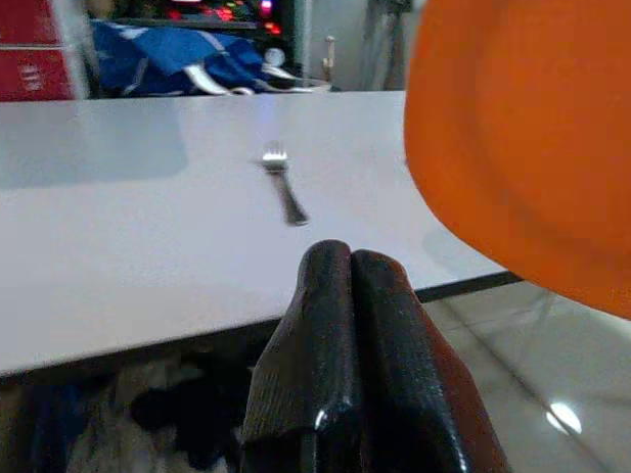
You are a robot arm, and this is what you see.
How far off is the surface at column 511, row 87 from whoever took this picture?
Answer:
Approx. 19.5 cm.
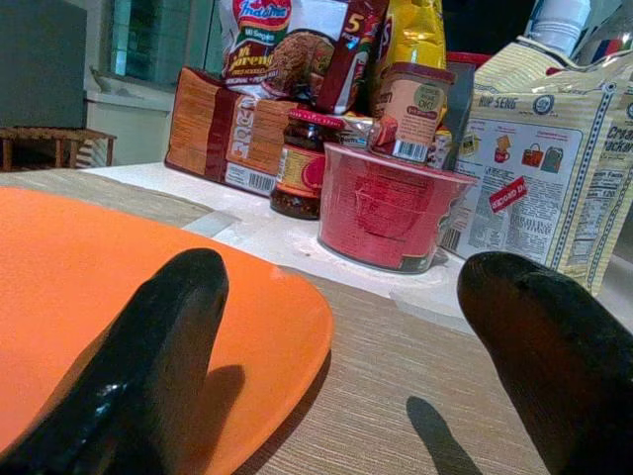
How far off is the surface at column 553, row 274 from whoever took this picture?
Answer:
Approx. 7.8 cm.
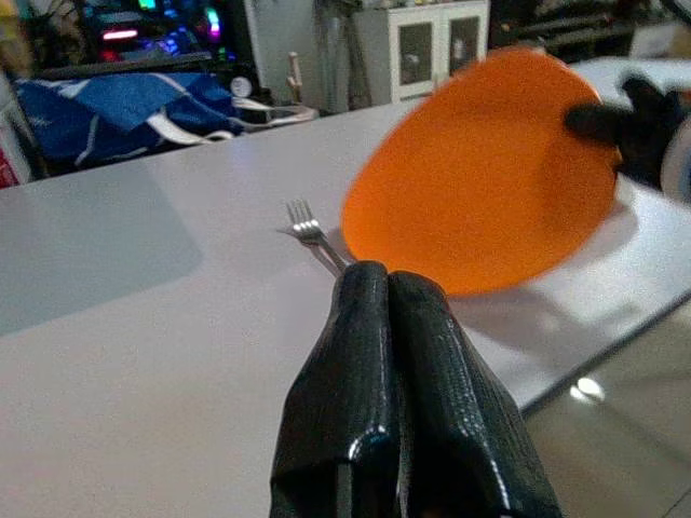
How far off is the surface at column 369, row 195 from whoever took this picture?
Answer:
Approx. 42.3 cm.
